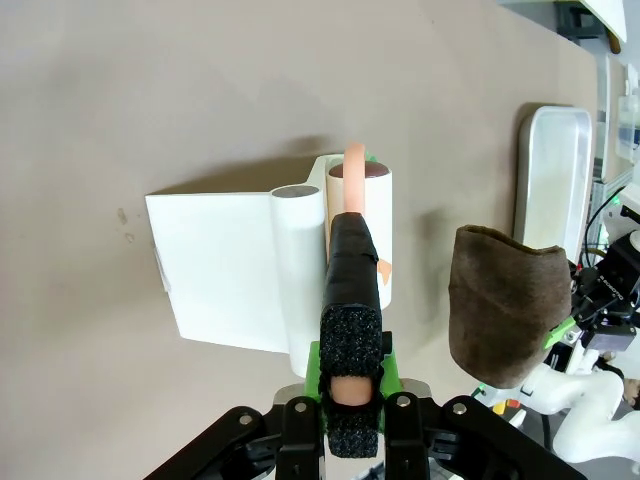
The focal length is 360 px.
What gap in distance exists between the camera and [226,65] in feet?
0.67

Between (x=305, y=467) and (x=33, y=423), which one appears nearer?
(x=305, y=467)

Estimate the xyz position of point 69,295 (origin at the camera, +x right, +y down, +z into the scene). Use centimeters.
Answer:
(-15.7, 3.1, 18.9)

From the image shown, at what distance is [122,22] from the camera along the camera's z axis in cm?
15.9

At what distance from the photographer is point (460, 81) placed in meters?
0.33

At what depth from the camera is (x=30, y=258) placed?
168mm

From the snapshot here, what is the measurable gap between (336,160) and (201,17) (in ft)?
0.45

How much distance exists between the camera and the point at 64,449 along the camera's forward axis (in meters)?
0.20

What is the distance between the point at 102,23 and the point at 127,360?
0.719 feet

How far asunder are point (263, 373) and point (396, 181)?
203 millimetres

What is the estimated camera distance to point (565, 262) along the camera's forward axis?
264 mm

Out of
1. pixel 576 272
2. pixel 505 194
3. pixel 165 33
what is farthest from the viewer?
pixel 505 194

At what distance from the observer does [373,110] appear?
0.28 m

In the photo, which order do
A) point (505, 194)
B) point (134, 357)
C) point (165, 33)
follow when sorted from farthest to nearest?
1. point (505, 194)
2. point (134, 357)
3. point (165, 33)

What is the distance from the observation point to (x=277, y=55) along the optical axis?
22.0 centimetres

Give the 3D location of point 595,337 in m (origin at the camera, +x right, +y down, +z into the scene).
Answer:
(0.264, 0.088, 0.270)

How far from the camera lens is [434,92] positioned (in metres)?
0.31

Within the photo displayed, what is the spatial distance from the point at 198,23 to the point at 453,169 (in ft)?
0.91

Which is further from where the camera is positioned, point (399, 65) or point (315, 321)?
point (399, 65)

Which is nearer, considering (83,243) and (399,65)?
(83,243)

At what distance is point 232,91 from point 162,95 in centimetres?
4.5

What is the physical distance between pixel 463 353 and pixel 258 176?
274 millimetres

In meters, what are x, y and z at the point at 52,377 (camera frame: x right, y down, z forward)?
(-0.186, 0.091, 0.191)
